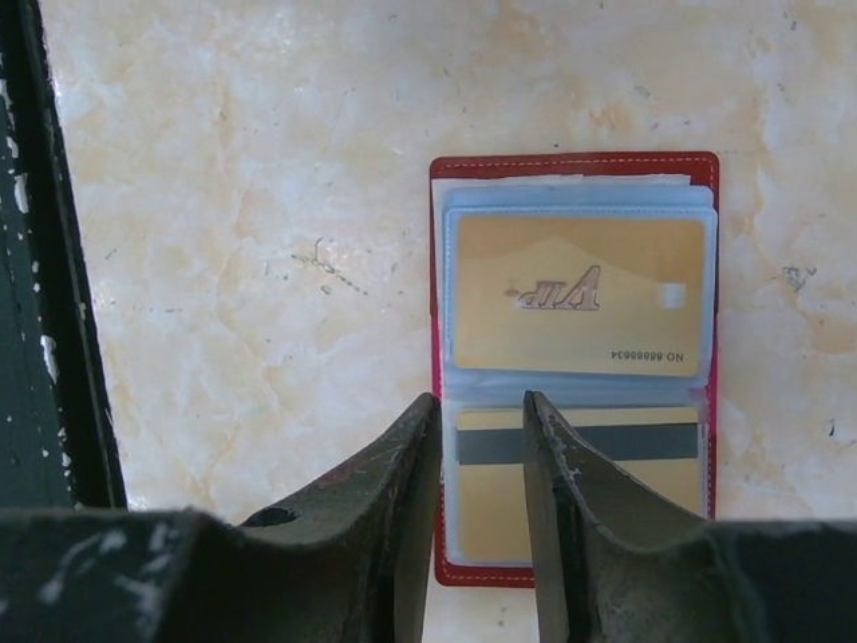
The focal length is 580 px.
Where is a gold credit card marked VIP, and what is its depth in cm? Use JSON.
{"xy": [577, 287], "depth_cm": 20.3}
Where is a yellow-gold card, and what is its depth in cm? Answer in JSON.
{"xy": [648, 438], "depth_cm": 20.6}
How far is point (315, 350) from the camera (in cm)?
22.0
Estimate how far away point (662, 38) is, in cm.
20.8
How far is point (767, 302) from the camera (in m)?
0.211
